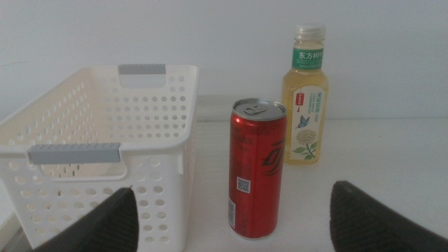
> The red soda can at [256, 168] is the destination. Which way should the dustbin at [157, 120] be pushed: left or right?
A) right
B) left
A
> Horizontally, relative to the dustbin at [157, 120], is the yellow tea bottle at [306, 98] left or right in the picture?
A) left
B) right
B
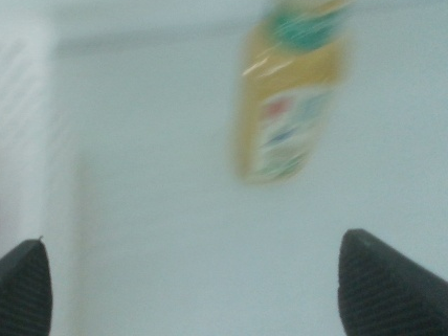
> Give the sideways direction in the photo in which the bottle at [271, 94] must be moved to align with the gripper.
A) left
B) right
A
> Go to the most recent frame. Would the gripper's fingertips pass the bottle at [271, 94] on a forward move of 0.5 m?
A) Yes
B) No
A
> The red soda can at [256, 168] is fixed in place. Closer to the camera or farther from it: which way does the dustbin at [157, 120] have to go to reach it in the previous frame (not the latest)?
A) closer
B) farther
A
